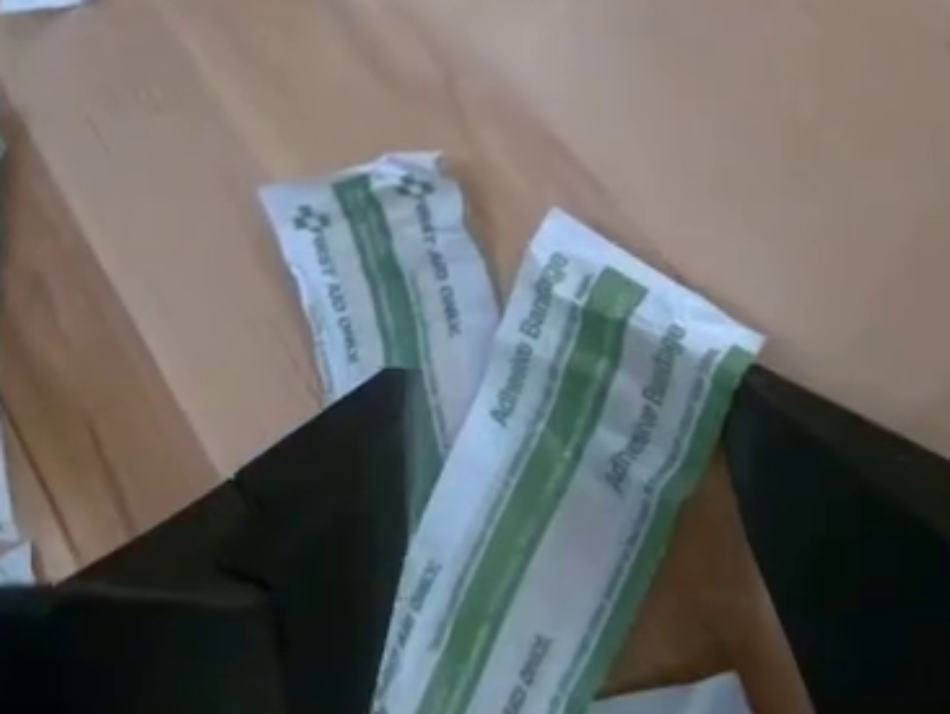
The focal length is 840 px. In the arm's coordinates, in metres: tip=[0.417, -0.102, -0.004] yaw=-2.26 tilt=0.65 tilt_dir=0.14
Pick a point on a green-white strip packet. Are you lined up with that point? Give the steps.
Green-white strip packet: at (572, 468)
Spot straight below the gripper: (606, 393)
Offset right in the image ≈ -0.005 m
Offset up in the image ≈ -0.011 m
Image right, in the arm's axes = (cos(yaw), sin(yaw)) = (cos(-2.26), sin(-2.26)) = (-0.636, -0.772)
Image up, in the arm's axes = (-sin(yaw), cos(yaw)) = (0.772, -0.636)
Move = offset right × image right + offset up × image up = -0.005 × (-0.636, -0.772) + (-0.011) × (0.772, -0.636) = (-0.005, 0.011) m
Goal = tip + move = (0.417, -0.102) + (-0.005, 0.011) = (0.412, -0.091) m
Distance to move = √((-0.005)² + 0.011²) = 0.012 m
Lined up (within 0.02 m)? 0.012 < 0.02, so yes
